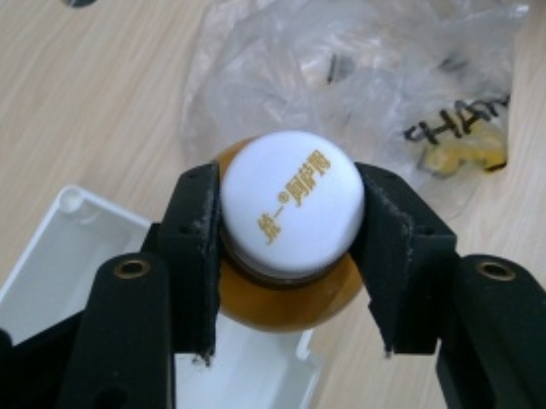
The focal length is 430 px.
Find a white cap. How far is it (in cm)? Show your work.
Pixel: (291, 186)
Edges: (222, 205), (363, 205)
Span in the image = 363 - 222 = 141 px
Physical span ≈ 3.0 cm
Depth = focal length · physical span / span in the image = 430 · 3.0 / 141 = 9.1 cm
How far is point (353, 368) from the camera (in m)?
0.321
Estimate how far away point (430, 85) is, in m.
0.362
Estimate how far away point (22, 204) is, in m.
0.387
